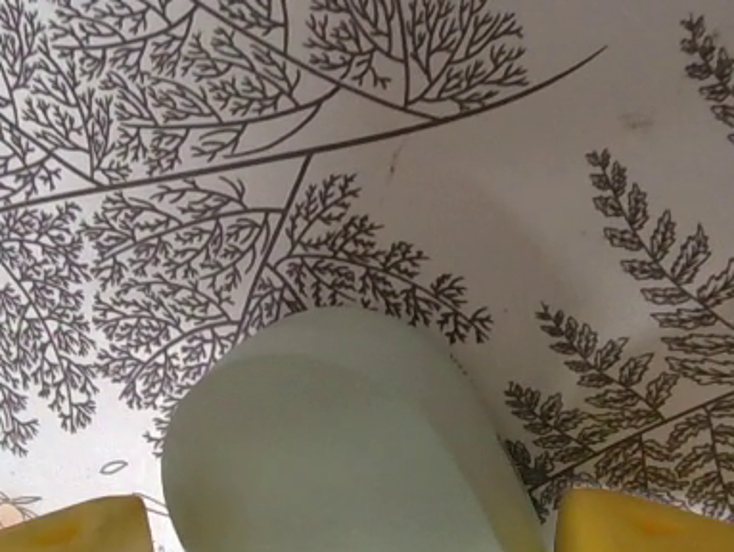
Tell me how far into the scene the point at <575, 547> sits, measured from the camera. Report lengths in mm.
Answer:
89
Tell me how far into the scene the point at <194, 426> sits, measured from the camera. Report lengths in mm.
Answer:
93
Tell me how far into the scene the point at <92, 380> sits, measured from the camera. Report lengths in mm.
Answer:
124
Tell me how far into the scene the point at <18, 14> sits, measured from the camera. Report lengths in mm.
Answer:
109
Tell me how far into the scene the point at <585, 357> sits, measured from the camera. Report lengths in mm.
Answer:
99
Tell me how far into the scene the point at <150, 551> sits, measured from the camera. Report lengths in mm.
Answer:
95
